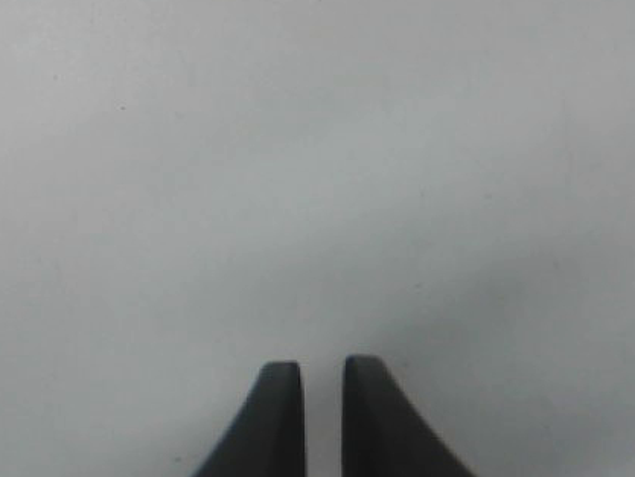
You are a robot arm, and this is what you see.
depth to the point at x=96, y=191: 24.2 cm
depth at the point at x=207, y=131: 24.5 cm
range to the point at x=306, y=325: 25.8 cm
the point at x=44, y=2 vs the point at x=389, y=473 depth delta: 14.8 cm
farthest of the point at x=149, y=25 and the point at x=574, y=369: the point at x=574, y=369
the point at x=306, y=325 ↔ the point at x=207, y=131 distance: 7.3 cm
